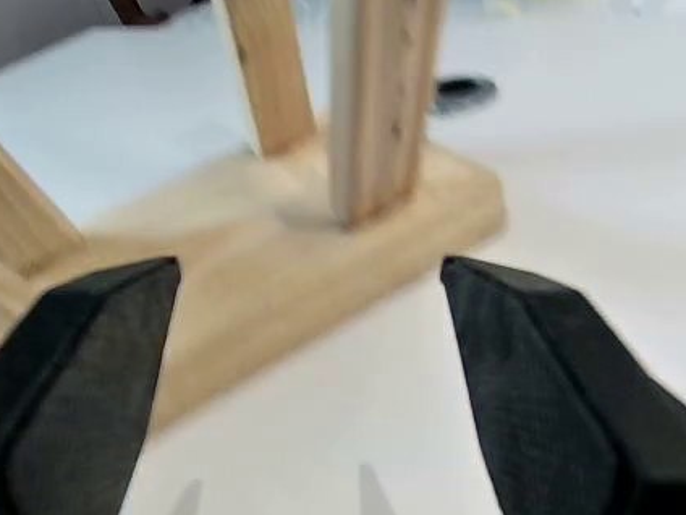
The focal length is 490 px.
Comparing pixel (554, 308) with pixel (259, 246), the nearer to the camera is pixel (554, 308).
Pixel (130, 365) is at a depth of 7.6 centimeters.
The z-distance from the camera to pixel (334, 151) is 19.0 centimeters.
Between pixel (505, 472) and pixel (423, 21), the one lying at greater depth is pixel (423, 21).
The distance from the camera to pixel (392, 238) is 19.5 centimeters.
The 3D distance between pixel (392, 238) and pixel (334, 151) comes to 4.1 centimeters.
